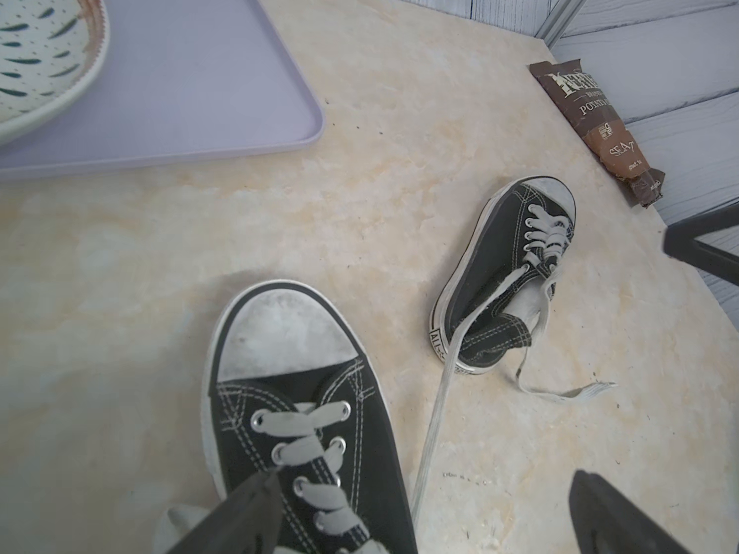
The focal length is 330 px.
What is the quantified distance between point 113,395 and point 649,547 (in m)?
0.206

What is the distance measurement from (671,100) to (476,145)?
0.428 meters

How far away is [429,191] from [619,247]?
29.4 cm

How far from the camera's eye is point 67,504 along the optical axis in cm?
14.9

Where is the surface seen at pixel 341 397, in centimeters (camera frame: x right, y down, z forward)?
(-1.3, 5.9, 17.4)

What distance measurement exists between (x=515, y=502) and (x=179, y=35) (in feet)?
1.290

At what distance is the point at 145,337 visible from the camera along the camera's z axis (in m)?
0.184

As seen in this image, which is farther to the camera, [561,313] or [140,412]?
[561,313]

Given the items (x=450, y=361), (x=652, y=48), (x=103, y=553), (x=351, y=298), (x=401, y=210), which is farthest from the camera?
(x=652, y=48)

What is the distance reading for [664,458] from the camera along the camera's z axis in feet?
0.900

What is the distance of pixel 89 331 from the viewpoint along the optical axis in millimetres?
177

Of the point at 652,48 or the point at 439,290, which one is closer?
the point at 439,290

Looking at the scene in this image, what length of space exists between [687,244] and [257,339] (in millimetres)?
234

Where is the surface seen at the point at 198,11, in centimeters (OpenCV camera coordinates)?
(-12.9, -19.2, 29.0)

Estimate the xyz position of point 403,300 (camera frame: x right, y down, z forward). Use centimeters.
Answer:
(2.8, 1.8, 24.8)

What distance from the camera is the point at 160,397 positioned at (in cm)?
17.4

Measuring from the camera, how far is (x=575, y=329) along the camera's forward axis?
0.304 metres

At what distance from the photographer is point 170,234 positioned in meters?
0.211

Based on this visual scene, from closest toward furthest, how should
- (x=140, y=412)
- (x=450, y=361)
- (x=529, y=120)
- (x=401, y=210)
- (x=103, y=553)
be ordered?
(x=103, y=553) < (x=140, y=412) < (x=450, y=361) < (x=401, y=210) < (x=529, y=120)

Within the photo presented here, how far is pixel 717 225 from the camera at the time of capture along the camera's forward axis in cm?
15.3

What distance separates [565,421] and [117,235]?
33.0 centimetres

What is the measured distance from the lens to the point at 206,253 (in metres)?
0.213

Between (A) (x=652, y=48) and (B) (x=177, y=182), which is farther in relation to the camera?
(A) (x=652, y=48)
